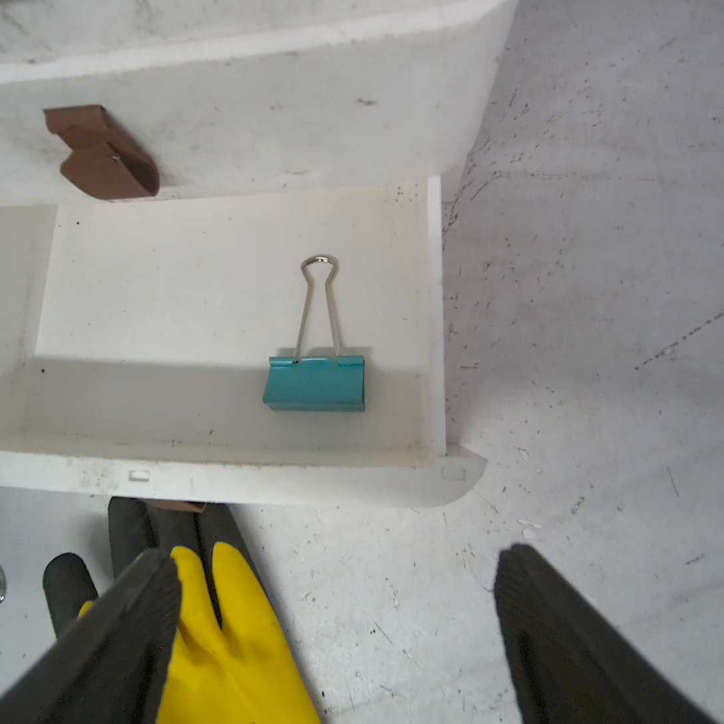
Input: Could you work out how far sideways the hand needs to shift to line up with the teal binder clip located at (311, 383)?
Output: Left by 1.2 cm.
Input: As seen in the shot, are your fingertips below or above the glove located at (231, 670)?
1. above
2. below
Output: 1. above
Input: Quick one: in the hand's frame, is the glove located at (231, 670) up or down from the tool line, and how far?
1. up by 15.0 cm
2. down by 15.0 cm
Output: 2. down by 15.0 cm
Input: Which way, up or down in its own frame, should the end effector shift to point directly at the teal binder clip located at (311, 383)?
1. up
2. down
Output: 2. down
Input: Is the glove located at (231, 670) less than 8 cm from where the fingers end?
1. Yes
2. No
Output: 2. No
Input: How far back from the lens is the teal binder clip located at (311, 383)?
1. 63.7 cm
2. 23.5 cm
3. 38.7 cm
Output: 2. 23.5 cm
